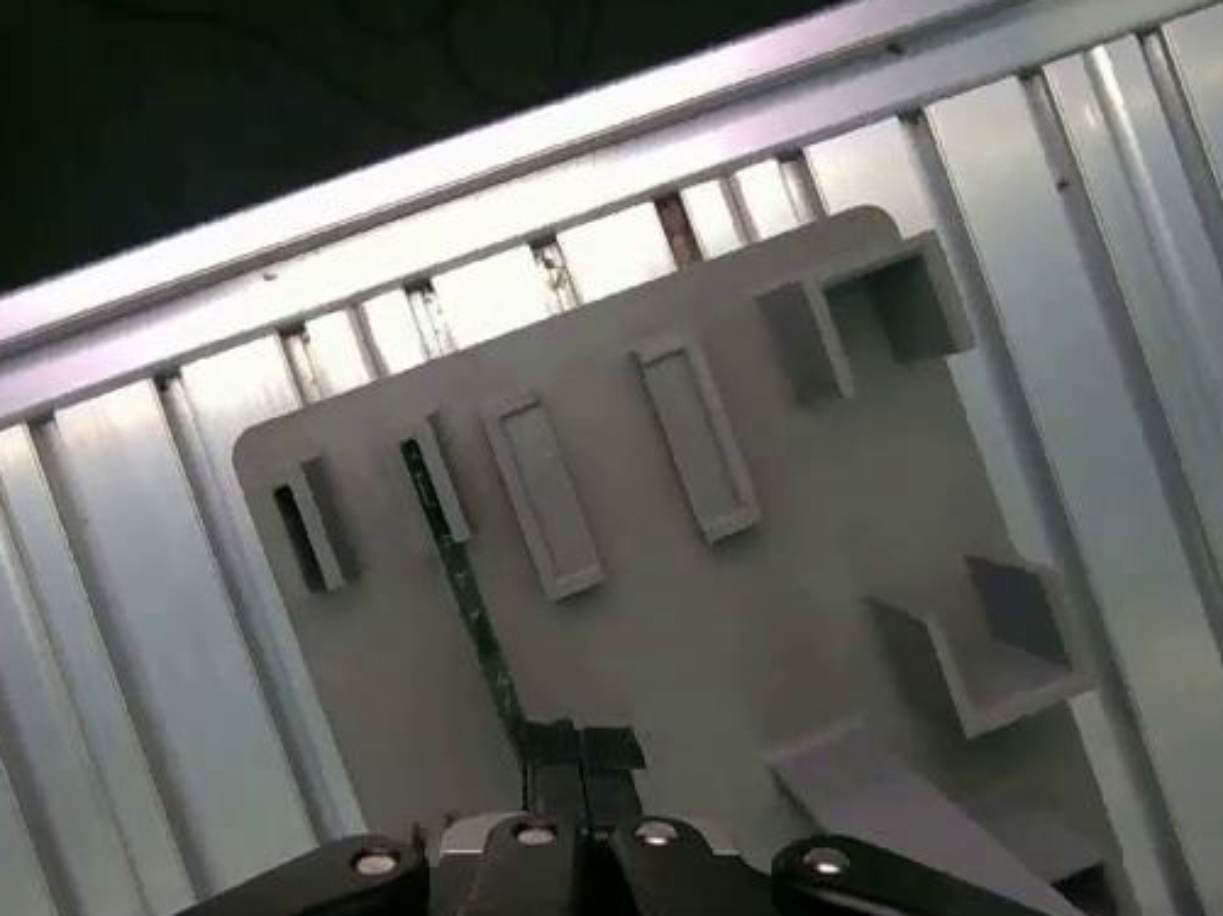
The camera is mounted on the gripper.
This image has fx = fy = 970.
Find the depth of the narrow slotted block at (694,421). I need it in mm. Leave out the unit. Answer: 274
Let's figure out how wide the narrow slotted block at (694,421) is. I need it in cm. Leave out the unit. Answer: 1.8
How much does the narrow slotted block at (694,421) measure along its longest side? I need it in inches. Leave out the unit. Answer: 2.3
